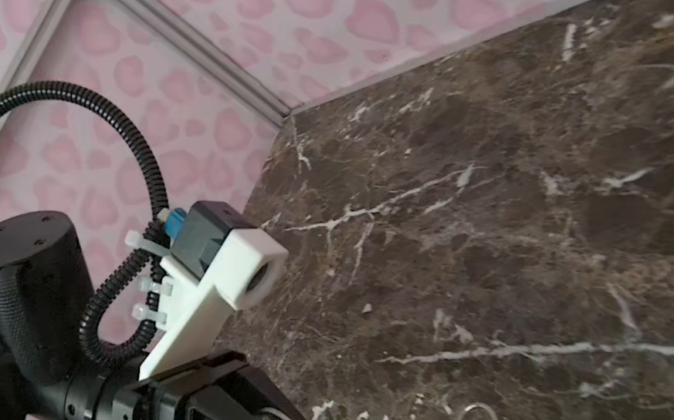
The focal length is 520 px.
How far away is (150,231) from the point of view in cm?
25.6

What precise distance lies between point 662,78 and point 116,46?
694mm

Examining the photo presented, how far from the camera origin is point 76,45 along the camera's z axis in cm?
75.6

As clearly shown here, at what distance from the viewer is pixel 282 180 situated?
789 mm

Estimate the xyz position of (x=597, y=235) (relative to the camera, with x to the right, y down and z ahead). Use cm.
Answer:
(16.6, 1.9, 39.8)

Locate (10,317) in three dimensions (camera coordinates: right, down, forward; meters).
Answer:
(-0.166, 0.050, 0.231)

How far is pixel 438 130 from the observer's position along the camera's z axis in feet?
1.912

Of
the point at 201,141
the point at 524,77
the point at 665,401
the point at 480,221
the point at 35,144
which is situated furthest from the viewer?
the point at 201,141

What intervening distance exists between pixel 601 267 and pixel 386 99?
0.366 m

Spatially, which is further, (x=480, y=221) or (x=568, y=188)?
(x=480, y=221)

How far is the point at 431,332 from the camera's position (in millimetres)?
449

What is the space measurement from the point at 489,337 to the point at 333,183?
1.051 ft

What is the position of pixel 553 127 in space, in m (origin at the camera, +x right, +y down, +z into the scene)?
(0.164, -0.058, 0.476)

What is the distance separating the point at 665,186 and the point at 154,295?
0.325 meters

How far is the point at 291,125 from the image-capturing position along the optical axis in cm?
87.3

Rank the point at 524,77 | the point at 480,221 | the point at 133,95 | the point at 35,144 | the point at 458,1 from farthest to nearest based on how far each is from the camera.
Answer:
1. the point at 133,95
2. the point at 35,144
3. the point at 458,1
4. the point at 524,77
5. the point at 480,221

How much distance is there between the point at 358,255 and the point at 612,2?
288mm

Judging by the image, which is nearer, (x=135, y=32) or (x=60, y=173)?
(x=60, y=173)

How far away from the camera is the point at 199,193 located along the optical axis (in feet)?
2.864

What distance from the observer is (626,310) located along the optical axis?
359mm

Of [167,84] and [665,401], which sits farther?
[167,84]

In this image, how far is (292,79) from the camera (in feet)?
2.857

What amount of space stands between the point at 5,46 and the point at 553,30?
68.8cm
